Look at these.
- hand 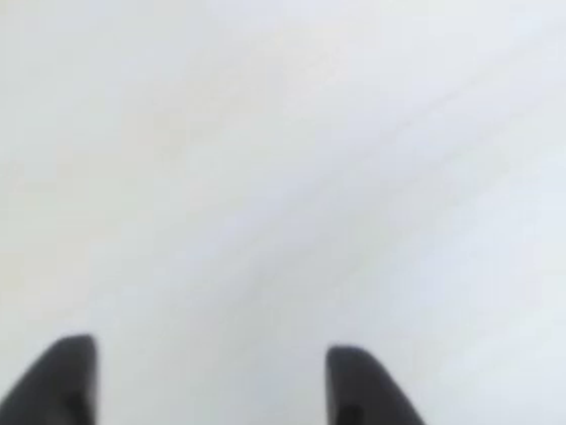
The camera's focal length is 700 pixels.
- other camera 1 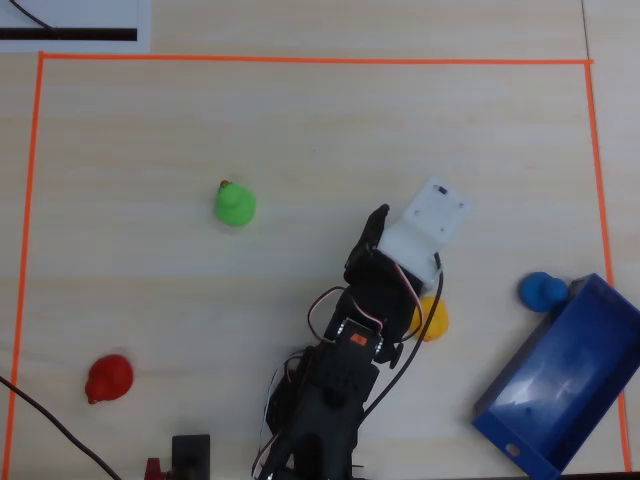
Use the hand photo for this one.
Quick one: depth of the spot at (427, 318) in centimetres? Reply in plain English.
From the look of it, the spot at (427, 318) is 22.0 cm from the camera.
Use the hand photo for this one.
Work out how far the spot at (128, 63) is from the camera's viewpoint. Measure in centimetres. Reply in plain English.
The spot at (128, 63) lies at roughly 25.6 cm from the camera.
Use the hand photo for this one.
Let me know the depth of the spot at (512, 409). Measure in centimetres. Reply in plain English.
The spot at (512, 409) has a depth from the camera of 20.7 cm.
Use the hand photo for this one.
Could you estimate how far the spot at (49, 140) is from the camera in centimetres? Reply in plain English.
The estimated depth of the spot at (49, 140) from the camera is 25.0 cm.
